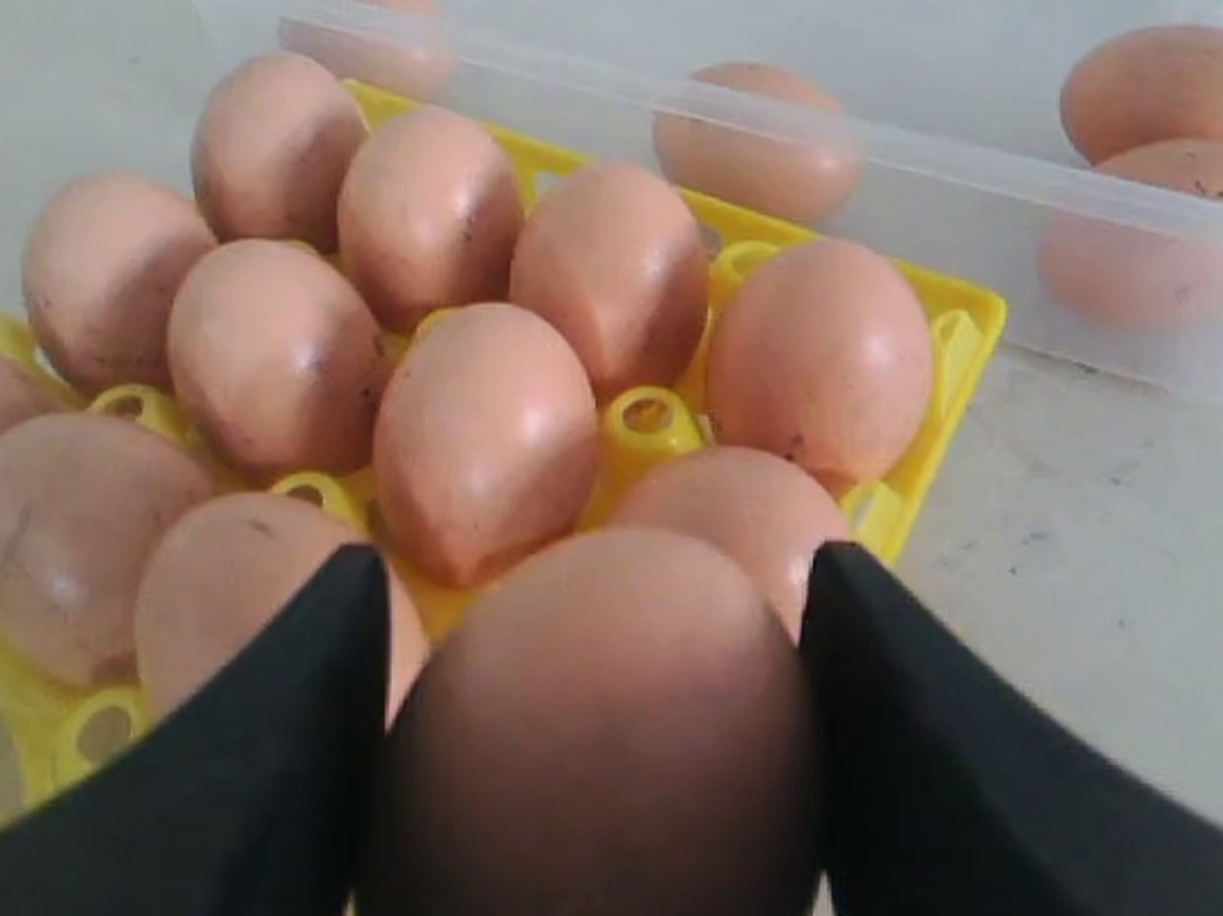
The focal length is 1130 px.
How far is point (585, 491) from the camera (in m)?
0.203
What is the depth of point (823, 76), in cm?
37.3
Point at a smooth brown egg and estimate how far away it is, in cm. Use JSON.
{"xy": [612, 255], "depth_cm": 21.9}
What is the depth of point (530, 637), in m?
0.098
